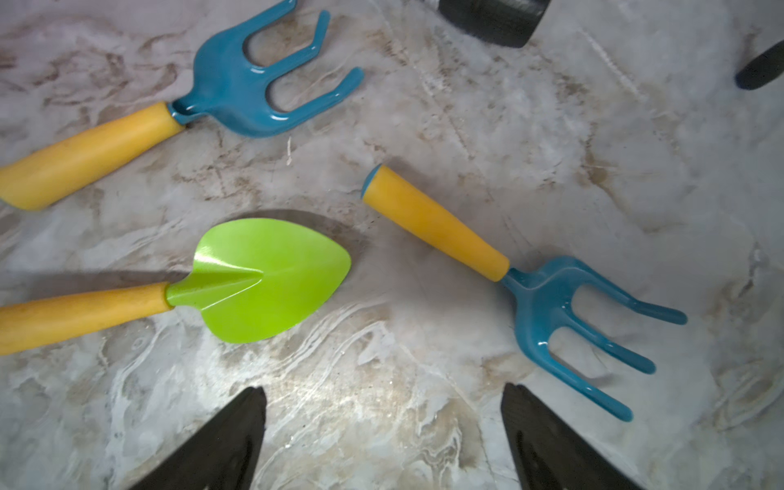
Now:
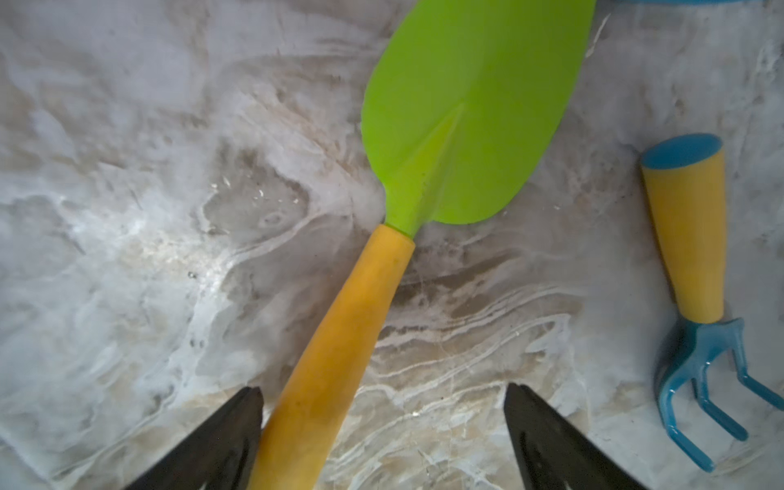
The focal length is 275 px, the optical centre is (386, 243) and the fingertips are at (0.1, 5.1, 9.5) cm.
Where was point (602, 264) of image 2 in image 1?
[387, 272]
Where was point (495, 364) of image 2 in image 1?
[337, 383]
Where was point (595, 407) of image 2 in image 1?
[469, 391]
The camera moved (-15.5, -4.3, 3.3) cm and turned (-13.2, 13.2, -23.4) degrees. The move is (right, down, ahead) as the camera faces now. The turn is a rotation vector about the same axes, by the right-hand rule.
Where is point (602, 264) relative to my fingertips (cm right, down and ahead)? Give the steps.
Match in image 1: (387, 272)
Lens distortion: small
Corrected for the turn = (387, 272) rotated by (13.2, -13.2, 23.4) degrees = (325, 195)
Disparity in x = 325 - 602 = -277 px
Pixels from centre = 325 - 386 = -61 px
Depth = (focal length * move right - pixels from centre * move ahead) / disparity = (275 * (-15.5) - (-61) * 3.3) / (-277) = (-4262.5 - (-201.3)) / (-277) = -4061.2 / (-277) = 14.7 cm
Right of the camera = (x - centre x) * depth / focal length = (602 - 386) * 14.7 / 275 = 11.5 cm
Down from the camera = (y - centre y) * depth / focal length = (264 - 243) * 14.7 / 275 = 1.1 cm
Offset = (right, down, depth) - fingertips = (11.5, 1.1, 14.7) - (0.1, 5.1, 9.5) = (11.4, -4.0, 5.2) cm
Between the fingers? no
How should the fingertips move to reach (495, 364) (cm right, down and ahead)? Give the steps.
Match in image 1: (337, 383)
Lens distortion: small
Corrected for the turn = (337, 383) rotated by (13.2, -13.2, 23.4) degrees = (235, 277)
Disparity in x = 235 - 495 = -260 px
Pixels from centre = 235 - 386 = -151 px
Depth = (focal length * move right - pixels from centre * move ahead) / disparity = (275 * (-15.5) - (-151) * 3.3) / (-260) = (-4262.5 - (-498.3)) / (-260) = -3764.2 / (-260) = 14.5 cm
Right of the camera: about 5.8 cm
Down from the camera: about 6.0 cm
Offset = (right, down, depth) - fingertips = (5.8, 6.0, 14.5) - (0.1, 5.1, 9.5) = (5.7, 0.9, 5.0) cm
Between the fingers? no
